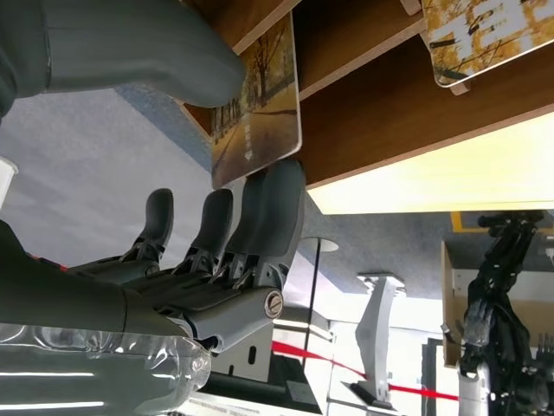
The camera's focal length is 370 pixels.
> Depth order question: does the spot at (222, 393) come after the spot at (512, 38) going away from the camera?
Yes.
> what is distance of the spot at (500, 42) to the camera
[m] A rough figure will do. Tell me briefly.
About 0.09 m.
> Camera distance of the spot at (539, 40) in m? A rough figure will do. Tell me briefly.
I'd estimate 0.09 m.
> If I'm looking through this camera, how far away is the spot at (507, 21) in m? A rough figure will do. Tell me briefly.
I'd say 0.09 m.
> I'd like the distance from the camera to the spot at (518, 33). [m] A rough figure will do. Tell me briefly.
Estimated at 0.09 m.
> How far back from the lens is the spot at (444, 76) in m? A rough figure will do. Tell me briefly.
About 0.10 m from the camera.
